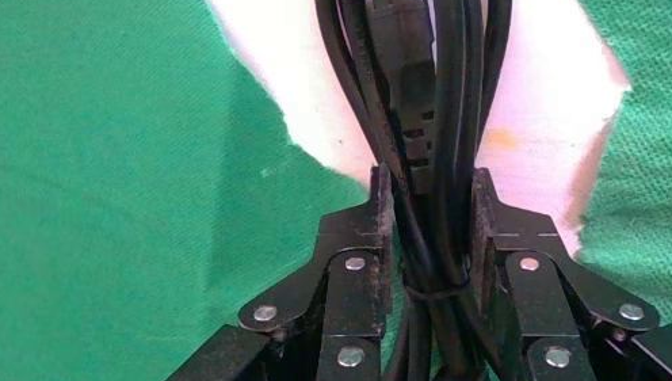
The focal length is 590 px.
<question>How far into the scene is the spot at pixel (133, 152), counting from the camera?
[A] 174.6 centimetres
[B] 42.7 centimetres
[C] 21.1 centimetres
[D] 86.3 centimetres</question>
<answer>C</answer>
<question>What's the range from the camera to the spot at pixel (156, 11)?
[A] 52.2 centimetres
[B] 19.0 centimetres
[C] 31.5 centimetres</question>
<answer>B</answer>
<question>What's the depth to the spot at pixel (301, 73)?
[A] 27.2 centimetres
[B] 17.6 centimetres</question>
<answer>B</answer>
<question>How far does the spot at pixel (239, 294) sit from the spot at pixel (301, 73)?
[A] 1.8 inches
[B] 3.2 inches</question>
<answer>B</answer>
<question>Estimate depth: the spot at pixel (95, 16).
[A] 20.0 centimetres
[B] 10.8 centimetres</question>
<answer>A</answer>
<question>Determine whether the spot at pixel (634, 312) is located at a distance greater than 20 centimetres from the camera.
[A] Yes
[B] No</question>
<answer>B</answer>
